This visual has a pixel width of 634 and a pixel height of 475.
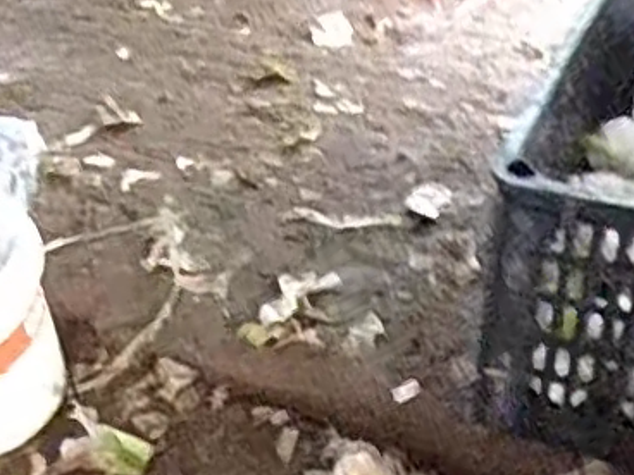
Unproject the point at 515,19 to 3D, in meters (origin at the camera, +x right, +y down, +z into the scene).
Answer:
(0.289, -0.316, 1.432)

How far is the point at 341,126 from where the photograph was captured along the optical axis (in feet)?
3.87

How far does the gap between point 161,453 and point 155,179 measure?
0.33 metres

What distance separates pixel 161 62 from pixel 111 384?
0.60 metres

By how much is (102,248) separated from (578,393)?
49.0 centimetres

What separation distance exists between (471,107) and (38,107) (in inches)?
21.32

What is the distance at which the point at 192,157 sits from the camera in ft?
3.63

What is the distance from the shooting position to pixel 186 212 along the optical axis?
1011 mm

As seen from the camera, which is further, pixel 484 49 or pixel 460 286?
pixel 484 49

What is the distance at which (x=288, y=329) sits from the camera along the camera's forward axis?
0.85m

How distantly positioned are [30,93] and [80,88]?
6.9cm

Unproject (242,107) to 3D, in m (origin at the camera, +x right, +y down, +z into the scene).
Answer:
(-0.095, -0.164, 1.230)

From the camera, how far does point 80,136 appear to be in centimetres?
115.2

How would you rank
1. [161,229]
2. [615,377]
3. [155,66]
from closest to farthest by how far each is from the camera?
[615,377]
[161,229]
[155,66]

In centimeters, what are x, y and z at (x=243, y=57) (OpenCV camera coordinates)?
(-10.0, -24.4, 133.0)

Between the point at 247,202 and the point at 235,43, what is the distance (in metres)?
0.37

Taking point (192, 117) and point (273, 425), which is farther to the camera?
point (192, 117)

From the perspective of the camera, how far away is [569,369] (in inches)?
27.57

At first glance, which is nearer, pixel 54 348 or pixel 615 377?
pixel 615 377

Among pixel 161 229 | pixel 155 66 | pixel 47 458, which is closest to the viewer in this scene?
pixel 47 458

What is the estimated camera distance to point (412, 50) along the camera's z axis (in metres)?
1.36

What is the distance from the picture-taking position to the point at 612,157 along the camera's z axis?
0.92m

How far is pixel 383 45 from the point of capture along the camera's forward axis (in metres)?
1.36
